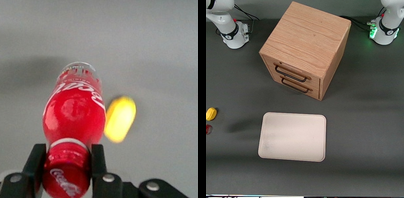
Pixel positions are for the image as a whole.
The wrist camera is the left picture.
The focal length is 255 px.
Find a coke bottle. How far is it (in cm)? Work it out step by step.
Position in the image: (72, 110)
Endpoints: (43, 131), (103, 131)
Span in pixels = 103 - 43 = 60 px
Actual span ≈ 4.4 cm
Depth = focal length × actual span / span in pixels = 255 × 4.4 / 60 = 18.7 cm
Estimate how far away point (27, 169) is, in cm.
12.0
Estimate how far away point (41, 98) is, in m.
0.478
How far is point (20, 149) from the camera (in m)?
0.510
